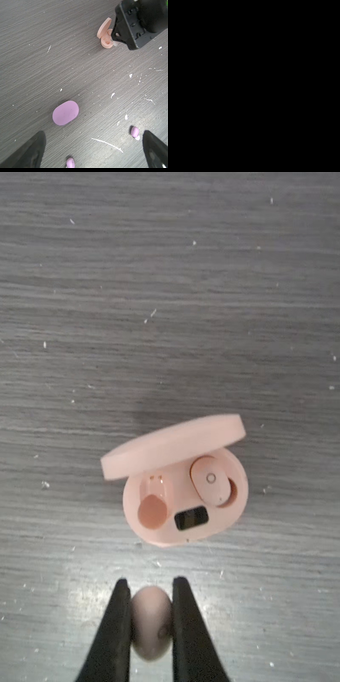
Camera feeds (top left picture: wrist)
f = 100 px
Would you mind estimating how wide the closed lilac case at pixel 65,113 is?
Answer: 4.1 centimeters.
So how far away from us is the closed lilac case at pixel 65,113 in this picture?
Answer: 22.3 centimeters.
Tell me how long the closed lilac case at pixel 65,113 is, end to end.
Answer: 6.0 centimeters.
